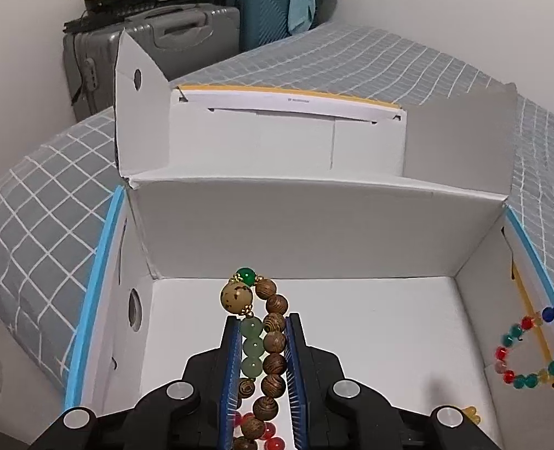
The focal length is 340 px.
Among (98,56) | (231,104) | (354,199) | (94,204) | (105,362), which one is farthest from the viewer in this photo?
(98,56)

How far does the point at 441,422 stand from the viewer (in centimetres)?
5.9

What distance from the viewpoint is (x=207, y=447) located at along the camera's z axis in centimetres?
5.7

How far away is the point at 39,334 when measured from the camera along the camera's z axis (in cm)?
26.3

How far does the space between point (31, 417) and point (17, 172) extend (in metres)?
0.654

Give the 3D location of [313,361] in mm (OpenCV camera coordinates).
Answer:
(10, 37, 87)

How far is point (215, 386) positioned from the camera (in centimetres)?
7.5

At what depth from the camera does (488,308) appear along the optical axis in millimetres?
282

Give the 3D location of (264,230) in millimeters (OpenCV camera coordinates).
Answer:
(-10, 4, 269)

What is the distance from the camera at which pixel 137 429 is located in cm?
5.7

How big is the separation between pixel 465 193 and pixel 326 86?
1.848ft

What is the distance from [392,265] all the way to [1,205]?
0.498m

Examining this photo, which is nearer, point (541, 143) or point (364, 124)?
point (364, 124)

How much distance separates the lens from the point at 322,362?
8.8 cm

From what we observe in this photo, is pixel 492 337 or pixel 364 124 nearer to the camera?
pixel 492 337

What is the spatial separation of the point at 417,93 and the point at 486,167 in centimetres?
60.4

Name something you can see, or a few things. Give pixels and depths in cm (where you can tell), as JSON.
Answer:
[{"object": "wooden bead bracelet", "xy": [268, 359]}, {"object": "multicoloured bead bracelet", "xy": [532, 351]}, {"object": "white box", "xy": [319, 217], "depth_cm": 26.4}]

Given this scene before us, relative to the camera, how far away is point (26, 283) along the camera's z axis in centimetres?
28.2
